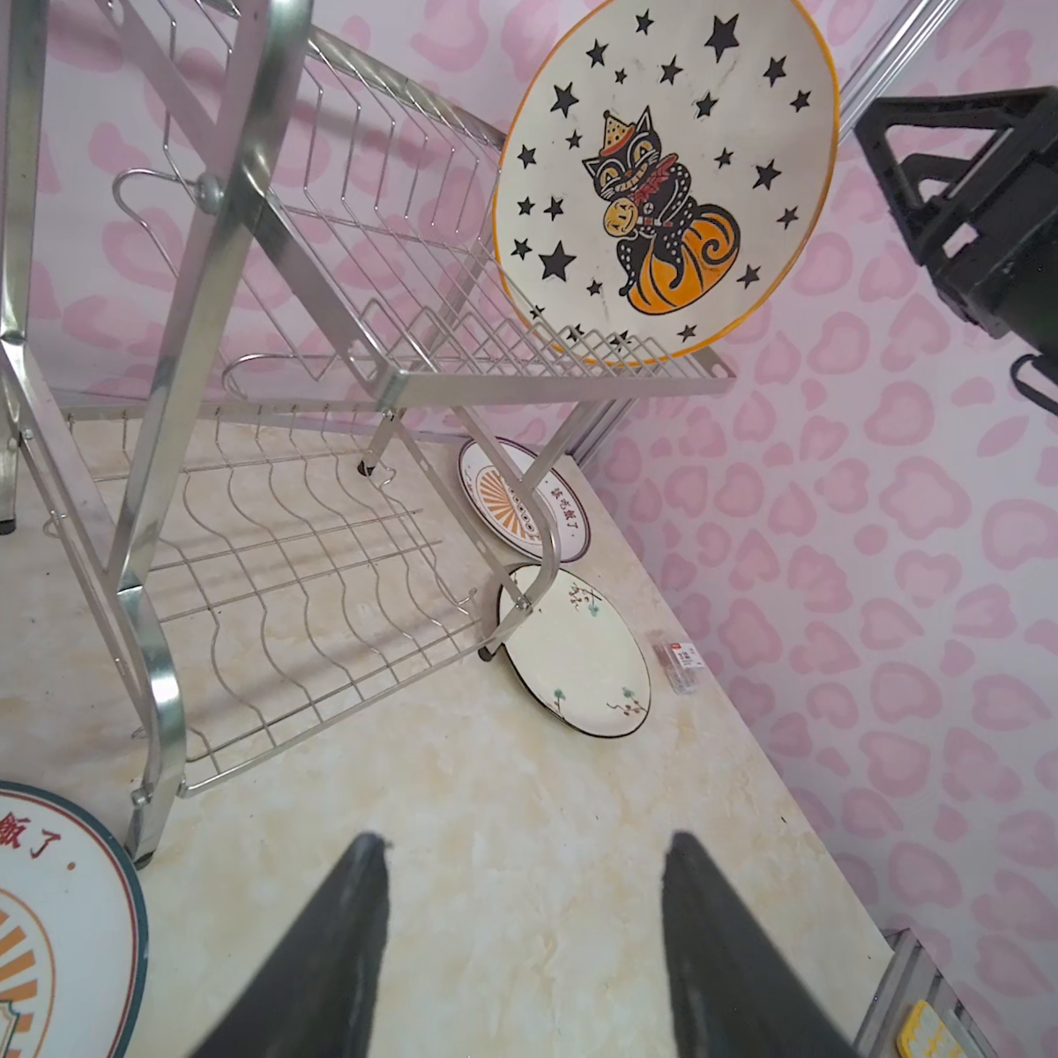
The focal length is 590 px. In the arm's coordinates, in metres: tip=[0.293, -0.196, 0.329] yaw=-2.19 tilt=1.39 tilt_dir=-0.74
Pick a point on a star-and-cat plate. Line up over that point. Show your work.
Star-and-cat plate: pixel (669, 156)
Where the gripper would land: below the picture
Offset right in the picture ≈ 0.064 m
Offset up in the picture ≈ 0.386 m
Picture right, in the arm's axes = (cos(yaw), sin(yaw)) = (cos(-2.19), sin(-2.19)) = (-0.580, -0.814)
Picture up, in the arm's axes = (-sin(yaw), cos(yaw)) = (0.814, -0.580)
Move = offset right × picture right + offset up × picture up = 0.064 × (-0.580, -0.814) + 0.386 × (0.814, -0.580) = (0.277, -0.276) m
New position = tip + move = (0.293, -0.196) + (0.277, -0.276) = (0.570, -0.472) m
Distance to move = √(0.277² + (-0.276)²) = 0.391 m
Lined up to begin with (within 0.02 m)? 0.391 ≥ 0.02, so no
